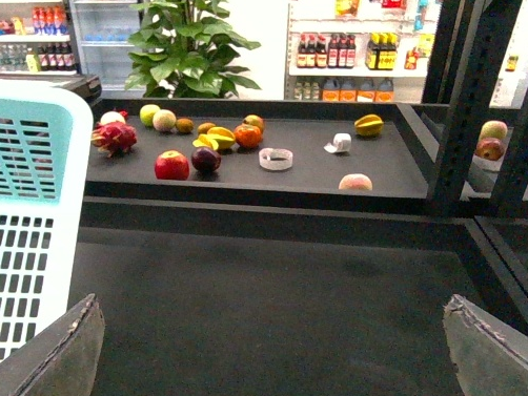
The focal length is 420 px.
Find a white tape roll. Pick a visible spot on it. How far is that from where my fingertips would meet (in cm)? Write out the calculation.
Where the fingertips would meet: pixel (262, 304), depth ≈ 10.0 cm
White tape roll: pixel (276, 159), depth ≈ 120.9 cm
Ahead = object depth - fingertip depth = 120.9 - 10.0 = 110.9 cm
Right of the fingertips ≈ 12.6 cm
Down from the fingertips ≈ -17.2 cm
Straight-line distance = √(ahead² + right² + down²) = √(110.9² + 12.6² + (-17.2)²) = 112.9 cm
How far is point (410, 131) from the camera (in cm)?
128.4
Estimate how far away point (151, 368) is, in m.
0.61
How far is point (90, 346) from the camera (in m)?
0.09
